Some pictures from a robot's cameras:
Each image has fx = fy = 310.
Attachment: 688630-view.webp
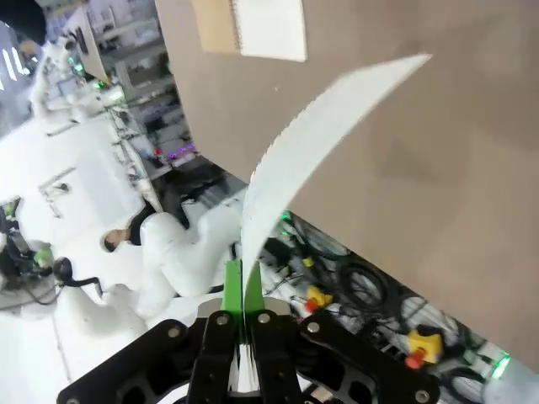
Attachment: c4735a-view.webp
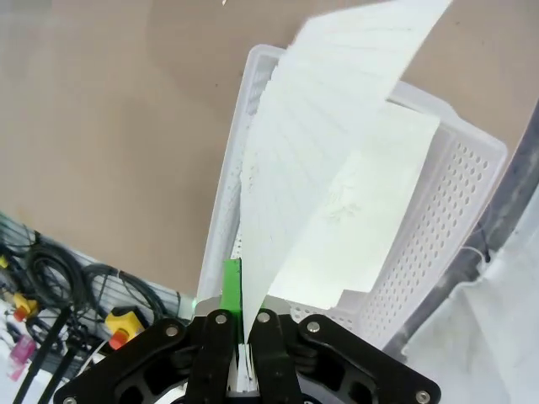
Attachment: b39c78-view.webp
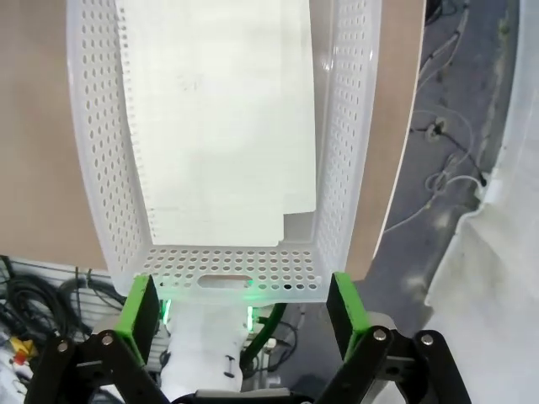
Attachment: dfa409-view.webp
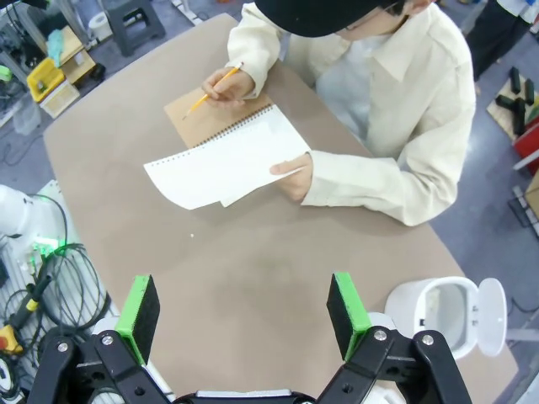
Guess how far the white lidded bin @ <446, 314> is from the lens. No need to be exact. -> 0.48 m.
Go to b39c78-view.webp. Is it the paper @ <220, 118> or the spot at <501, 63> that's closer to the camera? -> The paper @ <220, 118>.
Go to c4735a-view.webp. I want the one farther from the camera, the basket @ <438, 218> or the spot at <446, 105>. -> The basket @ <438, 218>.
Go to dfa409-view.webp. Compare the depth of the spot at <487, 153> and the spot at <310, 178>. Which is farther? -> The spot at <487, 153>.
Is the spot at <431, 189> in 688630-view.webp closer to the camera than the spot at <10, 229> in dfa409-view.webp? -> Yes.
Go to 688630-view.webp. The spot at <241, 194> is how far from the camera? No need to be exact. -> 0.81 m.
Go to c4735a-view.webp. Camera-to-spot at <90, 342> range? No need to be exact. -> 0.70 m.
